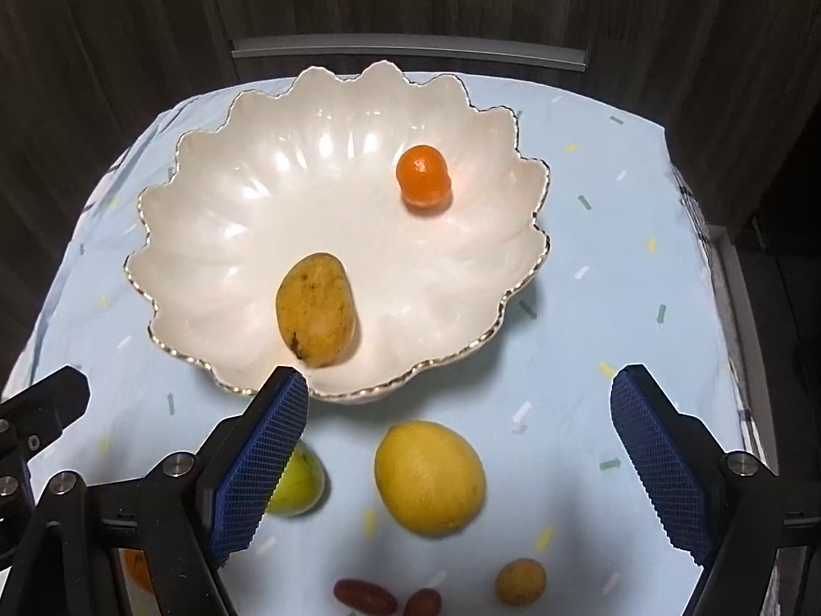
Excluding the object nearer the right edge of the view, which one remains, the green apple or the yellow lemon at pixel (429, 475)?
=> the green apple
With pixel rows counted downward from the top edge, which has the larger row number, the small orange at pixel (421, 173) or the yellow lemon?
=> the yellow lemon
Which would a tape measure from the camera show a smaller reading for, the green apple or the small orange at pixel (421, 173)?
=> the green apple
Going sideways from the right border of the picture to the yellow lemon, would the path cross the green apple's horizontal position?
=> no
If the camera's view of one object were obstructed by the other after lining them up, which would be getting obstructed, the green apple or the small orange at pixel (421, 173)?
=> the small orange
Looking from the bottom of the picture upward, is the small orange at pixel (421, 173) seen later than the green apple?
=> yes
